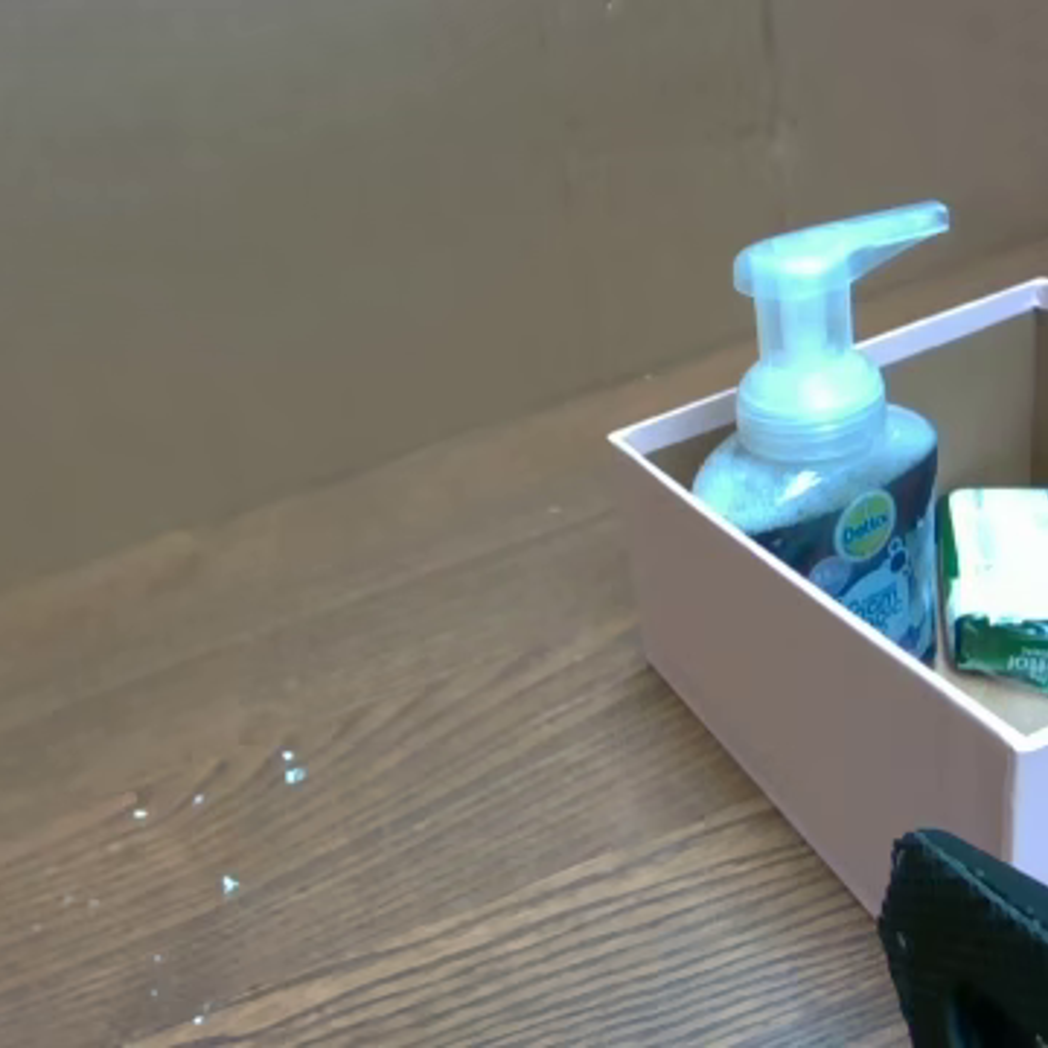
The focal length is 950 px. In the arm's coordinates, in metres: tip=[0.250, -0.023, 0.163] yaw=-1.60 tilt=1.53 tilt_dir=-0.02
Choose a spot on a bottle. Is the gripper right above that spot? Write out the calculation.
Bottle: at (816, 478)
Where the gripper would land: below the picture
Offset right in the picture ≈ 0.101 m
Offset up in the picture ≈ 0.192 m
Picture right, in the arm's axes = (cos(yaw), sin(yaw)) = (cos(-1.60), sin(-1.60)) = (-0.029, -1.000)
Picture up, in the arm's axes = (-sin(yaw), cos(yaw)) = (1.000, -0.029)
Move = offset right · picture right + offset up · picture up = 0.101 · (-0.029, -1.000) + 0.192 · (1.000, -0.029) = (0.189, -0.107) m
Target = tip + move = (0.250, -0.023) + (0.189, -0.107) = (0.439, -0.130) m
Distance to move = √(0.189² + (-0.107)²) = 0.217 m
Lined up (within 0.02 m)? 0.217 ≥ 0.02, so no
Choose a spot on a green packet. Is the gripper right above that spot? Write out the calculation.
Green packet: at (1043, 595)
Where the gripper would land: below the picture
Offset right in the picture ≈ 0.178 m
Offset up in the picture ≈ 0.202 m
Picture right, in the arm's axes = (cos(yaw), sin(yaw)) = (cos(-1.60), sin(-1.60)) = (-0.029, -1.000)
Picture up, in the arm's axes = (-sin(yaw), cos(yaw)) = (1.000, -0.029)
Move = offset right · picture right + offset up · picture up = 0.178 · (-0.029, -1.000) + 0.202 · (1.000, -0.029) = (0.197, -0.184) m
Target = tip + move = (0.250, -0.023) + (0.197, -0.184) = (0.447, -0.207) m
Distance to move = √(0.197² + (-0.184)²) = 0.270 m
Lined up (within 0.02 m)? 0.270 ≥ 0.02, so no
